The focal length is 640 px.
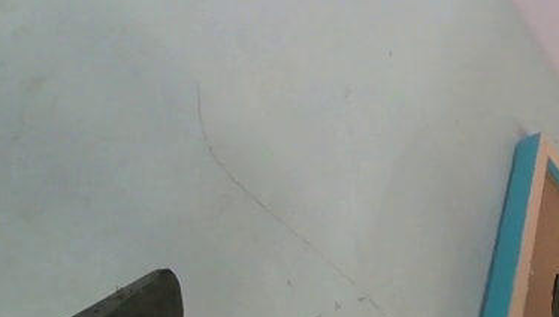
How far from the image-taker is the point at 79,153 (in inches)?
10.53

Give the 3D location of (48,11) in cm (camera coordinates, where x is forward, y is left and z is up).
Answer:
(28.4, 9.2, 5.9)

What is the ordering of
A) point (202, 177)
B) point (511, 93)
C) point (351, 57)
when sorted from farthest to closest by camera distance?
point (511, 93) → point (351, 57) → point (202, 177)

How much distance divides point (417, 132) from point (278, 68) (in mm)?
117

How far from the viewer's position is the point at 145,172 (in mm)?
283

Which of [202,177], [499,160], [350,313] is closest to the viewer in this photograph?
[202,177]

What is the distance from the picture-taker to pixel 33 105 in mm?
264

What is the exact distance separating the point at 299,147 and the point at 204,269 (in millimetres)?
96

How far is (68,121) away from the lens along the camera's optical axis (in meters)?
0.270

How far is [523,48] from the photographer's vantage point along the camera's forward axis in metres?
0.594

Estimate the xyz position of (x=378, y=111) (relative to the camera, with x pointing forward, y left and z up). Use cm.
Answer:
(40.6, -6.4, 3.0)

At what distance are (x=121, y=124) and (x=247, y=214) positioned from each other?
0.069m

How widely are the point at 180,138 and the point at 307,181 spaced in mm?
75

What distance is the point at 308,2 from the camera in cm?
40.1

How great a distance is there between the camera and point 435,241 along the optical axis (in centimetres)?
39.6

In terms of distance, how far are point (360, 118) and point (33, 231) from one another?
20.9cm

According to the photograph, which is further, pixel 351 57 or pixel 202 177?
pixel 351 57

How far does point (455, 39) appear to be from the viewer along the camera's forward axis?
1.668ft

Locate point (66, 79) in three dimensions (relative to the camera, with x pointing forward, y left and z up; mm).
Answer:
(276, 84, 31)

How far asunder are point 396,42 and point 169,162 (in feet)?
0.719

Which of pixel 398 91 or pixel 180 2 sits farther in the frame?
pixel 398 91

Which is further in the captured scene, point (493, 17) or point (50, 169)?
point (493, 17)

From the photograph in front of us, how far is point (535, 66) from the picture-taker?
59.8 centimetres
